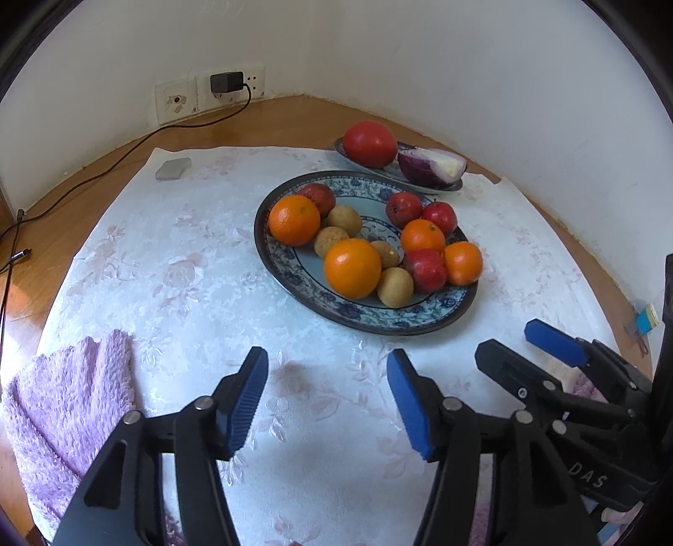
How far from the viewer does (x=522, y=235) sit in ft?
0.871

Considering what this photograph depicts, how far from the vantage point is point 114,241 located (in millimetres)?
167

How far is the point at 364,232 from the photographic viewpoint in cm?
20.4

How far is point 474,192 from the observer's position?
315 millimetres

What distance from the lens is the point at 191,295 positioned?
0.492ft

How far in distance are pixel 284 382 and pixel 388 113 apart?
0.611 meters

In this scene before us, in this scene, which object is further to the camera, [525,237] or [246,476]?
[525,237]

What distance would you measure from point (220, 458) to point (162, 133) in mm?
491

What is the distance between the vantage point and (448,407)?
0.230 ft

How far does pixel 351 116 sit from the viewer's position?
1.543 feet

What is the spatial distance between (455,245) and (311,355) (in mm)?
122

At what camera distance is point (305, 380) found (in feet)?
0.427

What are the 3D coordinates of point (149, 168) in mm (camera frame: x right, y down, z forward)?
(-225, -152, 248)

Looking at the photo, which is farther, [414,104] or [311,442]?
[414,104]

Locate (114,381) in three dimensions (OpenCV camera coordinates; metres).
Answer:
(-0.113, 0.051, 0.097)

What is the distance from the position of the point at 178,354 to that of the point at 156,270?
70mm

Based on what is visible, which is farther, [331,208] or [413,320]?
[331,208]
